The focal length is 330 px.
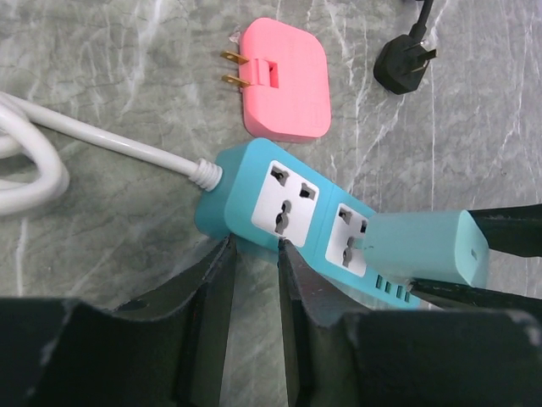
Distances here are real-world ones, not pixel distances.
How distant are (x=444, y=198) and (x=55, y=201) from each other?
307 mm

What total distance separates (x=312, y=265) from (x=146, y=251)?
8.1cm

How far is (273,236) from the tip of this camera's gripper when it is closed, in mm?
11

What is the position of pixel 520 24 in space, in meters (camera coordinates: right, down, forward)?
(0.356, -0.258, 0.467)

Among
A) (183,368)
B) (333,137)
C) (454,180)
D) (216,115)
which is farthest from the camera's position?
(454,180)

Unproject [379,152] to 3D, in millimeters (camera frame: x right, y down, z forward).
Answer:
(86, -42, 258)

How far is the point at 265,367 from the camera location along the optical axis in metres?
0.185

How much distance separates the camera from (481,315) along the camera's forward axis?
0.112ft

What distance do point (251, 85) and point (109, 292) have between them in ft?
0.402

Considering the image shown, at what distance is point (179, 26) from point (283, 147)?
0.279ft

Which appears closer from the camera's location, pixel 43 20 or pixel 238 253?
pixel 43 20

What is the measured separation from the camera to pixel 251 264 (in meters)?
0.184

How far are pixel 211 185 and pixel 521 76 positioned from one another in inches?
20.01

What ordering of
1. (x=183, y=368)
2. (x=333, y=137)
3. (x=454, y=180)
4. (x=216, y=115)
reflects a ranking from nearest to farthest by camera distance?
1. (x=183, y=368)
2. (x=216, y=115)
3. (x=333, y=137)
4. (x=454, y=180)

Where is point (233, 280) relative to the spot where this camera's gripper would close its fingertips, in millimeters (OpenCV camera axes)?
(-10, 14, -7)

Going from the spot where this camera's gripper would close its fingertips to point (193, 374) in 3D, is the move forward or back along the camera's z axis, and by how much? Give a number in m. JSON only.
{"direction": "back", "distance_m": 0.076}

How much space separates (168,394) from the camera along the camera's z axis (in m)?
0.066

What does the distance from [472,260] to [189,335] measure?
12.1 centimetres

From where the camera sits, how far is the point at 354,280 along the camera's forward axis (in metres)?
0.187

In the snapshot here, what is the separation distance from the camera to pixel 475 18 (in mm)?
380

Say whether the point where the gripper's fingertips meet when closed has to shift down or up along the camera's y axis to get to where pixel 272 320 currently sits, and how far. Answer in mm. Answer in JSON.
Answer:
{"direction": "down", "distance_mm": 48}

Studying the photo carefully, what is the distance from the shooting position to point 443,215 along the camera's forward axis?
0.136 meters

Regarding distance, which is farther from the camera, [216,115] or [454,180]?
[454,180]

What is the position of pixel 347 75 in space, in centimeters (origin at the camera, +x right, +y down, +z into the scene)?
(5.7, -9.6, 24.2)

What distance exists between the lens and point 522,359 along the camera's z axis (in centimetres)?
3.1

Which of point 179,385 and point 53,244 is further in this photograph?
point 53,244

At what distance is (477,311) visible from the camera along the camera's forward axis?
35mm
